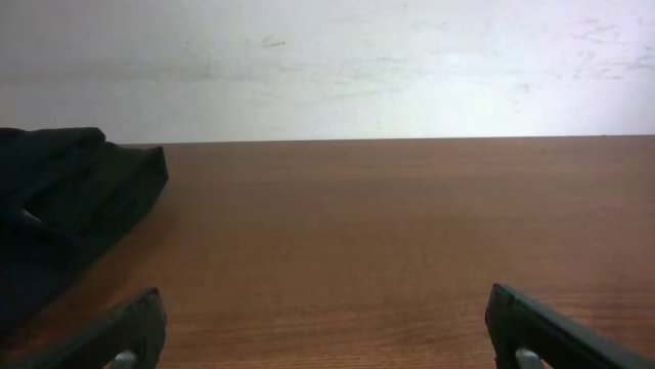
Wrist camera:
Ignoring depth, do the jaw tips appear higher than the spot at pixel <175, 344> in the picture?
Yes.

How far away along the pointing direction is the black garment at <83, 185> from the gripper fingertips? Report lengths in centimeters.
Around 22.0cm to go.

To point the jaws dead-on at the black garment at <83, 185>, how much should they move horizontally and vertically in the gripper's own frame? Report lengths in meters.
Go 0.242m left and 0.070m down.

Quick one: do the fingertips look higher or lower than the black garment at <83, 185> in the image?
The fingertips are lower in the image.

